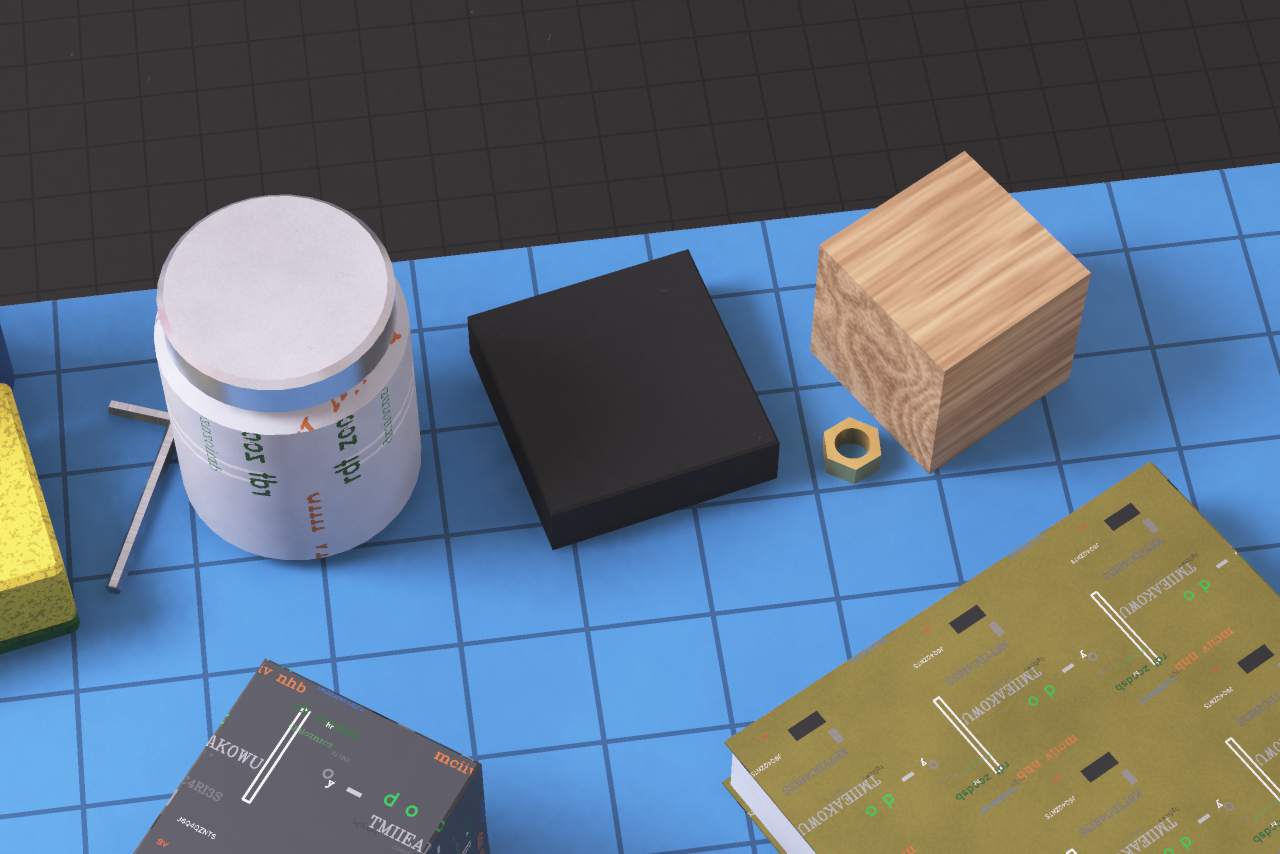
Question: What distance is there between the box at x=622, y=398 and the nut at x=853, y=436?
Answer: 7.1 centimetres

Question: what depth is the nut at x=853, y=436 at
Answer: 98.7 centimetres

Question: What is the depth value of the hex key at x=147, y=492?
Answer: 97.4 centimetres

Question: What's the straight distance from the hex key at x=147, y=492 over to the block at x=947, y=311?
Answer: 24.0 centimetres

Question: What's the range from the camera to the box at x=622, y=398?
Answer: 97.3 centimetres

Question: Looking at this photo, what's the depth of the block at x=947, y=311?
Answer: 94.8 centimetres

